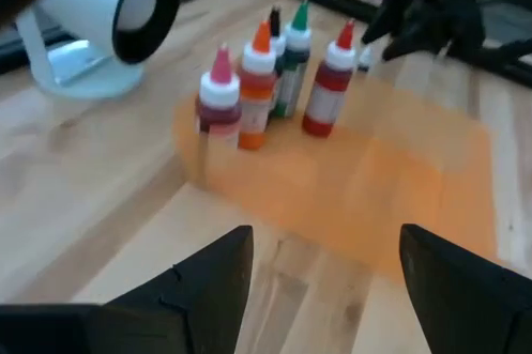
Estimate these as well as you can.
What's the left/right, up/down, in/out move that gets the jaws onto the red cap at pixel column 221, row 73? In centimeters, please. Reply in plain English. Answer: Go 6.2 cm left, 4.5 cm up and 14.7 cm forward.
What's the left/right, up/down, in/out move that gets the jaws onto the orange bottle? In centimeters, please. Reply in plain English. Answer: Go 4.5 cm left, 4.2 cm up and 20.0 cm forward.
What's the left/right, up/down, in/out move that gets the jaws onto the white cap at pixel column 217, row 94? In centimeters, please. Reply in plain English. Answer: Go 6.5 cm left, 3.1 cm up and 14.5 cm forward.
